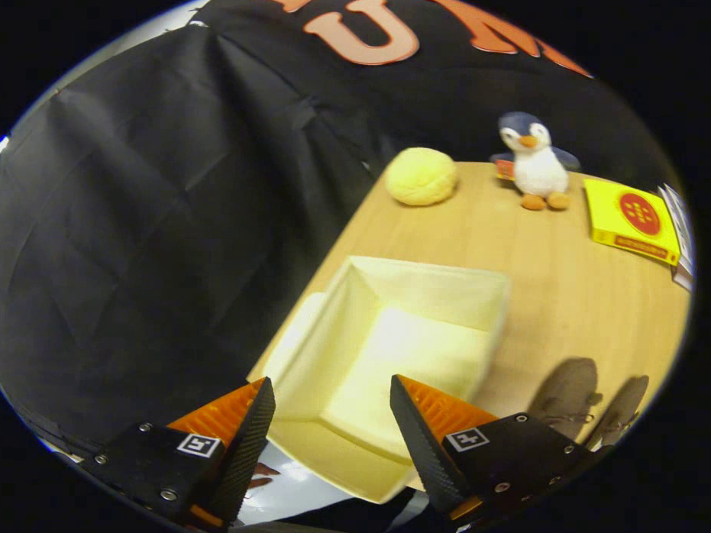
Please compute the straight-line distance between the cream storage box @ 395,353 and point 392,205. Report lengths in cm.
40.2 centimeters
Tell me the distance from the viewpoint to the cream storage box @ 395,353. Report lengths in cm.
35.6 centimeters
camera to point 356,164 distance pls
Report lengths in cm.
91.2 centimeters
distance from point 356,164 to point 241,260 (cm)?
59.8 centimeters
